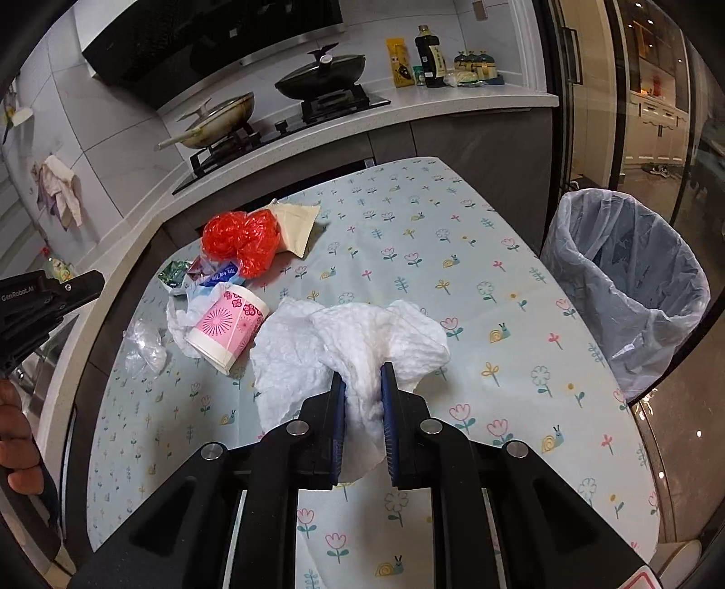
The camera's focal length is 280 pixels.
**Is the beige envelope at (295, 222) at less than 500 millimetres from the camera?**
yes

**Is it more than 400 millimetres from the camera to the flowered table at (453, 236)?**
no

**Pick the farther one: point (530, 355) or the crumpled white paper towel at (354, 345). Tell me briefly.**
Probably point (530, 355).

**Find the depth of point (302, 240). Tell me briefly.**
Maybe 351 millimetres.

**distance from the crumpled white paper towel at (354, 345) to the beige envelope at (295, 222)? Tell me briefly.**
My estimate is 270 millimetres.

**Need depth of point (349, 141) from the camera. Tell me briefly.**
Estimated at 655 millimetres.

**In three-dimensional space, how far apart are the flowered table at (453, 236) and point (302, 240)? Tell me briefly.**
~189 millimetres

